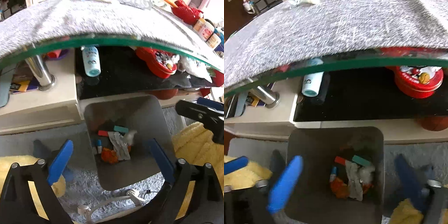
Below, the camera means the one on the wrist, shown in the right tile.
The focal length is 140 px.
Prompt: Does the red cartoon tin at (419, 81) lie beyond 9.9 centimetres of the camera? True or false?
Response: true

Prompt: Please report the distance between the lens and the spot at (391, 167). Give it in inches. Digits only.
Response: 15.1

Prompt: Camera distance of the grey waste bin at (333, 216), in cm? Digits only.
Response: 18.5

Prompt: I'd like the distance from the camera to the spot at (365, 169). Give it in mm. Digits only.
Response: 206

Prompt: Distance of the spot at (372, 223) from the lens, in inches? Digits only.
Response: 6.4

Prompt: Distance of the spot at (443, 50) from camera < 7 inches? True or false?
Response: true

